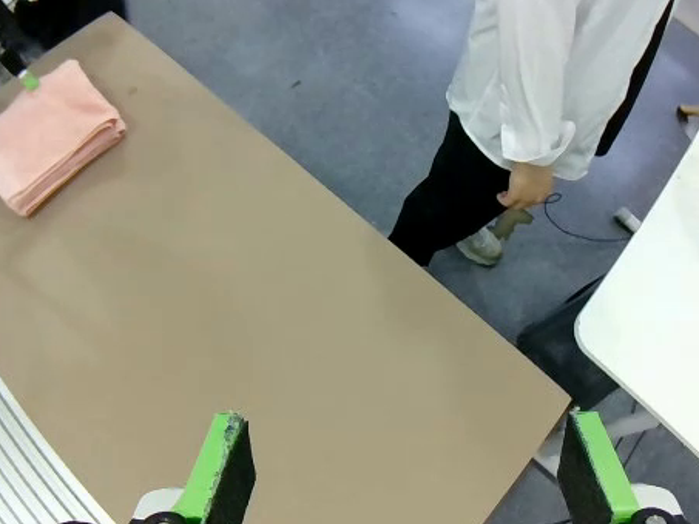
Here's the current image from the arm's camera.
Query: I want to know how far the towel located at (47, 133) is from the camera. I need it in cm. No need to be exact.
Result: 85 cm
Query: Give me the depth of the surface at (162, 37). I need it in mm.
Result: 2195 mm
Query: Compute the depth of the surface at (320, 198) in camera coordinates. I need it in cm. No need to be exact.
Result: 91 cm
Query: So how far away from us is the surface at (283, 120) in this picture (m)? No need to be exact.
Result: 2.06 m
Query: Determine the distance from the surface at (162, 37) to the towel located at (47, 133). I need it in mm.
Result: 1572 mm
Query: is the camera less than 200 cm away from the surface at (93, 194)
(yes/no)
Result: Yes
